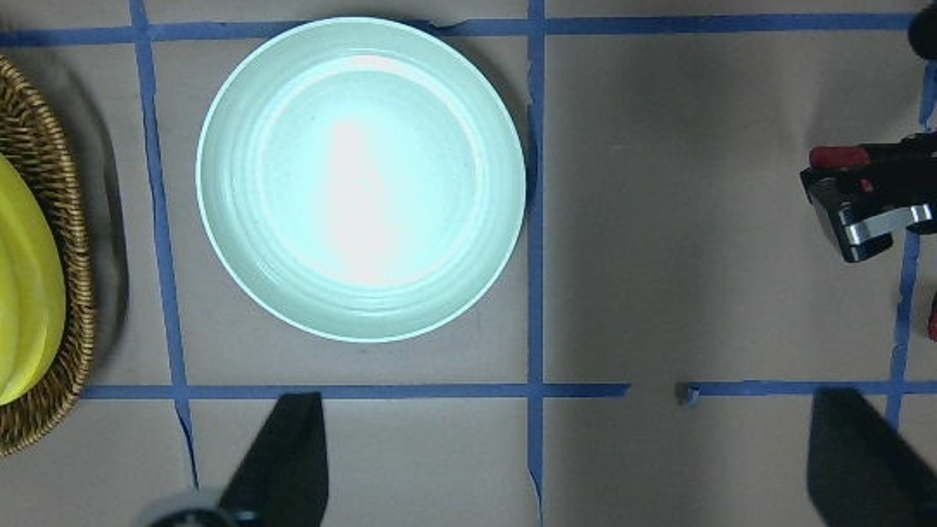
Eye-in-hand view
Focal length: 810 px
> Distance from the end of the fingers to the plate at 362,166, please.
approx 35.7cm
